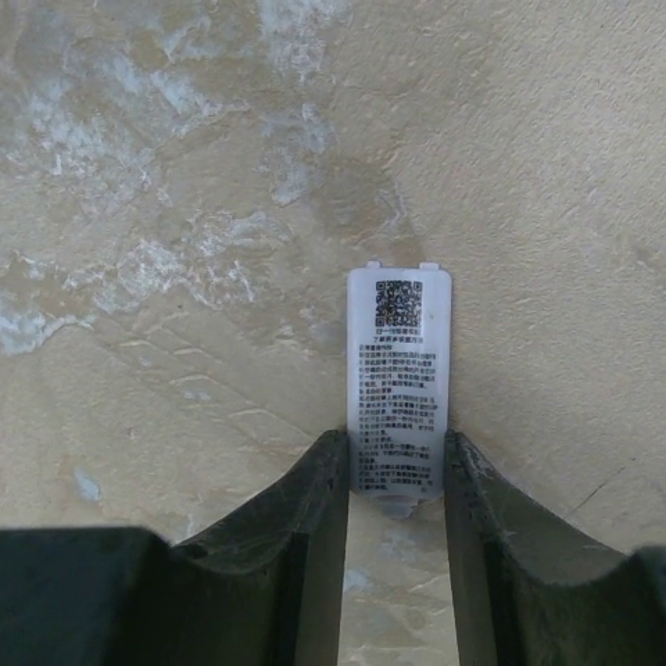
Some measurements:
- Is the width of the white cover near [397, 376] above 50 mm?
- no
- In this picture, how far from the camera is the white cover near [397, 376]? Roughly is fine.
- approximately 142 mm
